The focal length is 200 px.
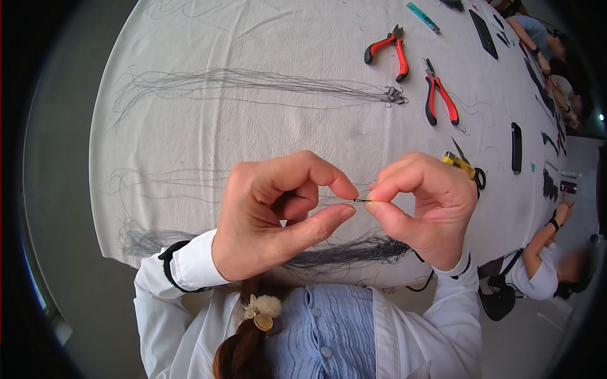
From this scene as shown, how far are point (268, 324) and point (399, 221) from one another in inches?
5.99

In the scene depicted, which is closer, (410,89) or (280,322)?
(280,322)

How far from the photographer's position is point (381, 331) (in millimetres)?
159

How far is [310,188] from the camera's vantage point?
0.13 meters

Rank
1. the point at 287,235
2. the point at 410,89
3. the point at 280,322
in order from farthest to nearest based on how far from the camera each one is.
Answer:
the point at 410,89
the point at 280,322
the point at 287,235

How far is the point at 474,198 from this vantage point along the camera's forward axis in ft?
0.33

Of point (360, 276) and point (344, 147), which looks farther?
point (360, 276)

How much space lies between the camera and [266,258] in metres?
0.11

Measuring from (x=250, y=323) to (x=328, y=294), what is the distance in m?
0.11

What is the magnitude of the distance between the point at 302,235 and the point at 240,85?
0.21 meters

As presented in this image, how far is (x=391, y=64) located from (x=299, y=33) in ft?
0.47

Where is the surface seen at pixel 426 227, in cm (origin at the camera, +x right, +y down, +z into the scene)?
(7.4, 2.4, 11.5)

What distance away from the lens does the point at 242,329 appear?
13.7cm

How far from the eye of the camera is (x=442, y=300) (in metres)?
0.22

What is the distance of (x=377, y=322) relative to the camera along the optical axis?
0.570ft

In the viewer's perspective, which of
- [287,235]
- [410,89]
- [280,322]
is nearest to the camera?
[287,235]

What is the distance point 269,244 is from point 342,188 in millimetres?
57

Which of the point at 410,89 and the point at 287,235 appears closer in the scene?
the point at 287,235

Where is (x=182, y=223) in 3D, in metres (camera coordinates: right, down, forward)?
(-0.194, 0.046, 0.230)

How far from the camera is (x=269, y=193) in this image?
0.345 feet

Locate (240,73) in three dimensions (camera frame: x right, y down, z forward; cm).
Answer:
(-10.1, -15.7, 20.9)

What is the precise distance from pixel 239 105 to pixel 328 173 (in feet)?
0.59

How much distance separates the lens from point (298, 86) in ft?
0.73
